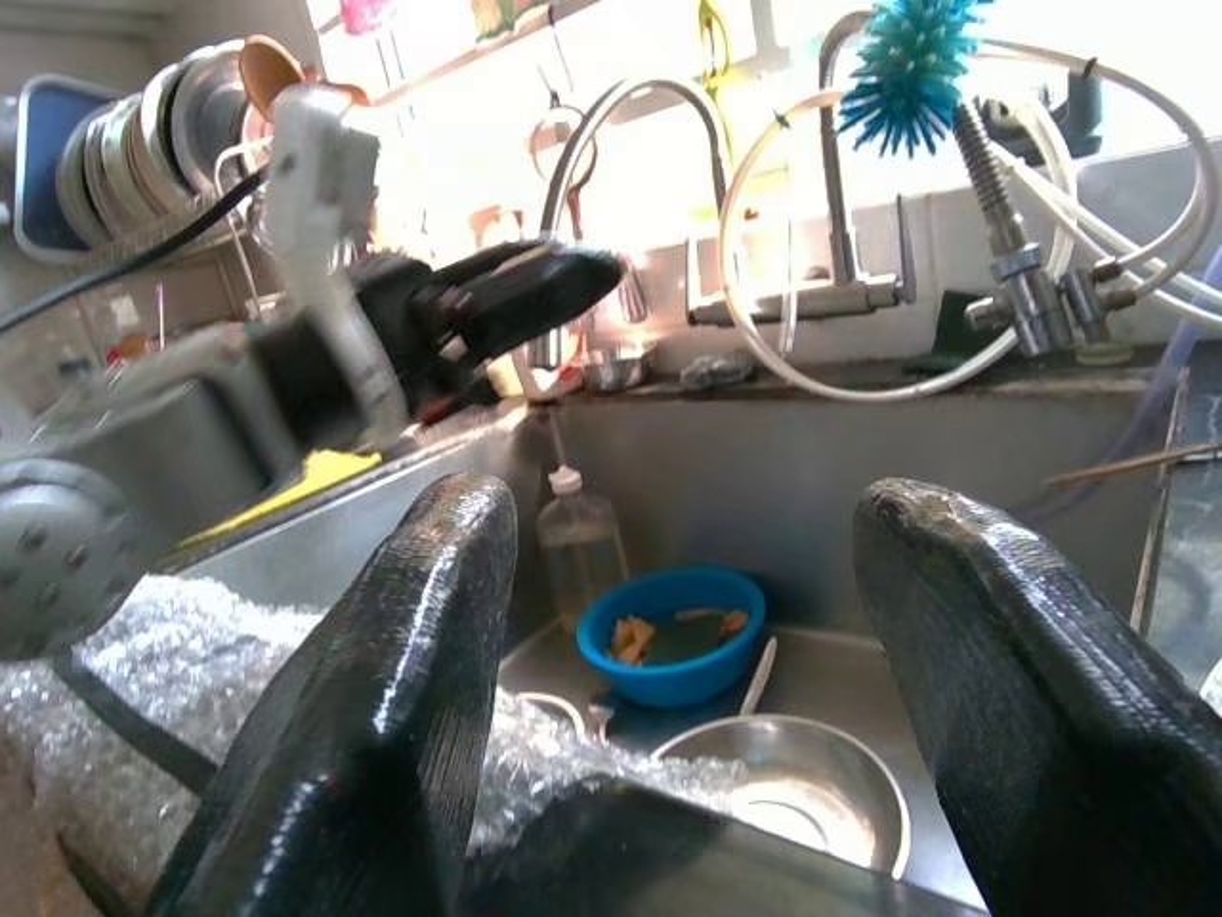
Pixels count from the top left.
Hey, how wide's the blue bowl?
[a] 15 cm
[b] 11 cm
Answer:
[a] 15 cm
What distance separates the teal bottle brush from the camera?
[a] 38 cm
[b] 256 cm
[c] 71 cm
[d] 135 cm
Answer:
[a] 38 cm
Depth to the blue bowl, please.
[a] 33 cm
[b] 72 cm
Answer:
[b] 72 cm
